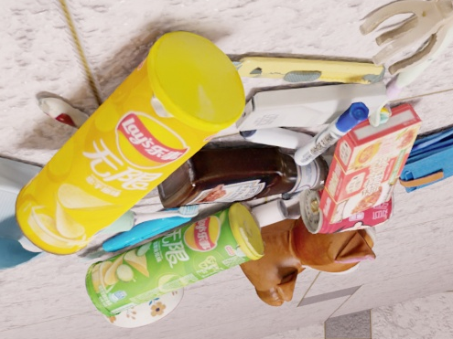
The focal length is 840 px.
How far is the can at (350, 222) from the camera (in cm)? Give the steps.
Opposite edges: (300, 211), (392, 211)
Actual size parallel to the image plane ≈ 10.7 cm
Apparent size = 392 - 300 = 92 px
Depth = focal length · actual size / apparent size = 840 · 10.7 / 92 = 97.7 cm
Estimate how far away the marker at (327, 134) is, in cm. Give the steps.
Opposite edges: (295, 160), (366, 106)
Actual size parallel to the image plane ≈ 7.7 cm
Apparent size = √((366 - 295)² + (160 - 106)²) = 89 px
Depth = focal length · actual size / apparent size = 840 · 7.7 / 89 = 72.7 cm
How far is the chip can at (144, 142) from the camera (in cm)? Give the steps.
Opposite edges: (224, 52), (33, 243)
Actual size parallel to the image plane ≈ 19.3 cm
Apparent size = √((224 - 33)² + (243 - 52)²) = 270 px
Depth = focal length · actual size / apparent size = 840 · 19.3 / 270 = 60.0 cm
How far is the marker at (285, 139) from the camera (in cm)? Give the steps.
Opposite edges: (242, 131), (328, 147)
Actual size parallel to the image plane ≈ 8.1 cm
Apparent size = √((328 - 242)² + (147 - 131)²) = 87 px
Depth = focal length · actual size / apparent size = 840 · 8.1 / 87 = 78.2 cm
